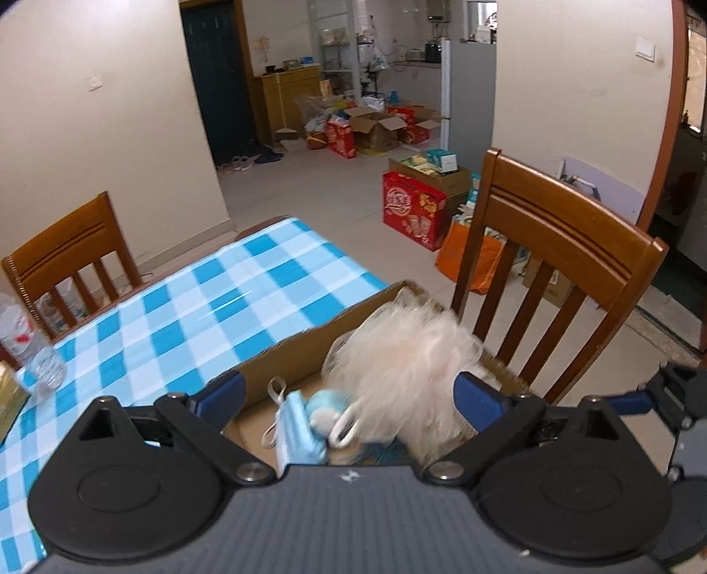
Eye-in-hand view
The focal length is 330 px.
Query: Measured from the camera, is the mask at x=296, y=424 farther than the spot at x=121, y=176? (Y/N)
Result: N
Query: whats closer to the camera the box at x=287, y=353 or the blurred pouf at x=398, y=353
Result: The blurred pouf
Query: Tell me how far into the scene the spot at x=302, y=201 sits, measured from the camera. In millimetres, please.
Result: ~2387 millimetres
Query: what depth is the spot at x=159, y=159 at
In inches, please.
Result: ~63.8 inches
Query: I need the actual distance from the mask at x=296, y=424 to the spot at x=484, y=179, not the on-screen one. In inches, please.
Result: ~22.5 inches
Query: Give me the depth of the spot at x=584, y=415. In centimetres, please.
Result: ~7.2 centimetres
